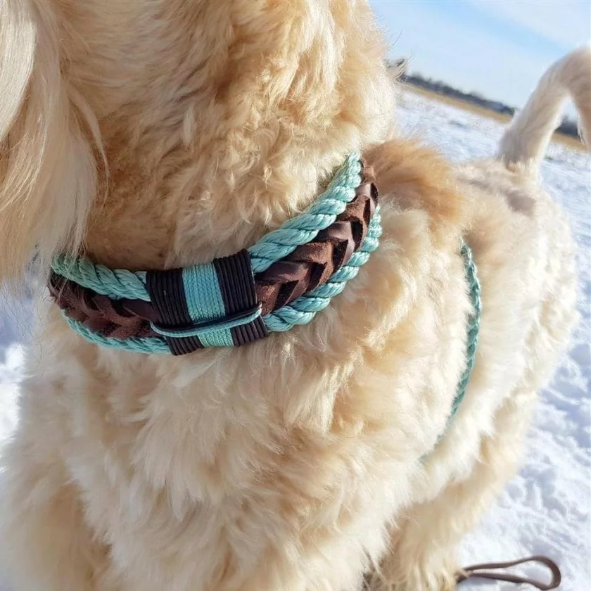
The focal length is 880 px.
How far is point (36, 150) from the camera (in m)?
0.38
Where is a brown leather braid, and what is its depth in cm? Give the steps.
Location: (268, 281)
Endpoints: (71, 318), (364, 236)
Span in the image = sqrt((364 - 71)^2 + (318 - 236)^2) = 304 px
Actual span: about 14.0 cm
Distance = focal length * actual span / span in the image = 880 * 14.0 / 304 = 40.5 cm
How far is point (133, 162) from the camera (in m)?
0.40
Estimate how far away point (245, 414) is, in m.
0.43
